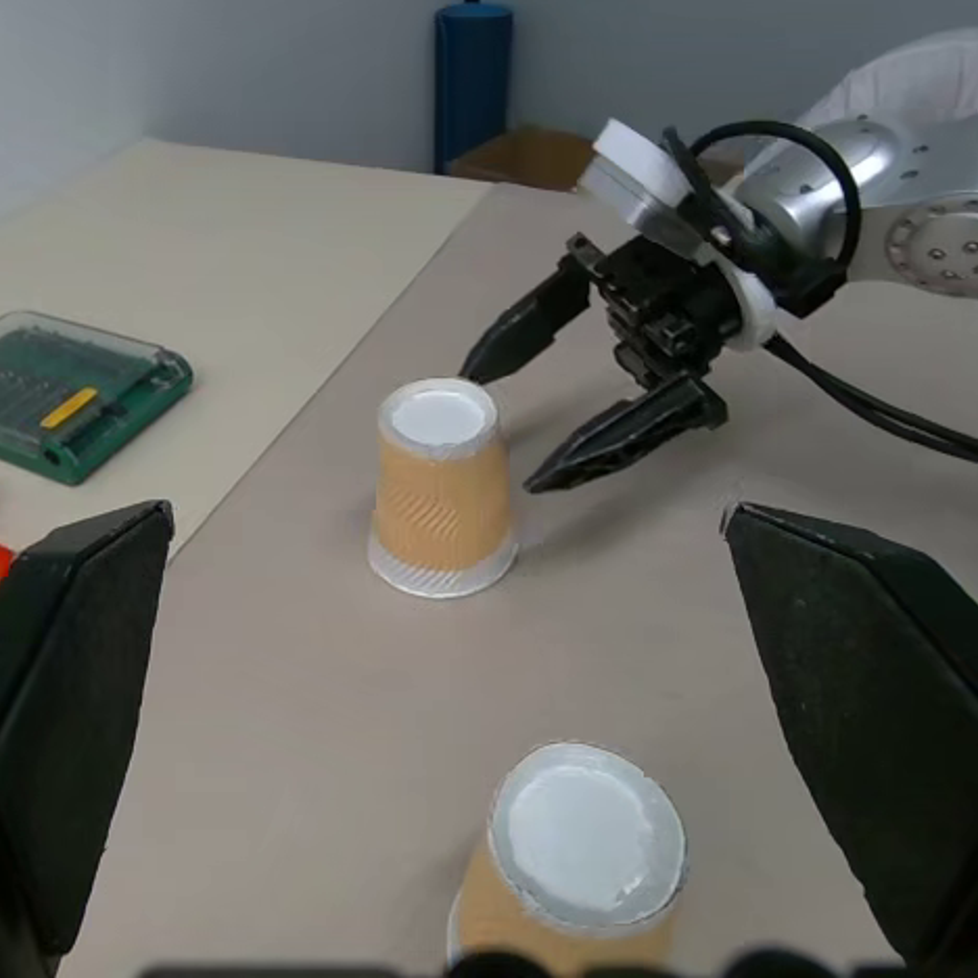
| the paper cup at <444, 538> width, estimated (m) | 0.06 |
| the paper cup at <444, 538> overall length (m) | 0.10 |
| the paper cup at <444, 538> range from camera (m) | 0.37 |
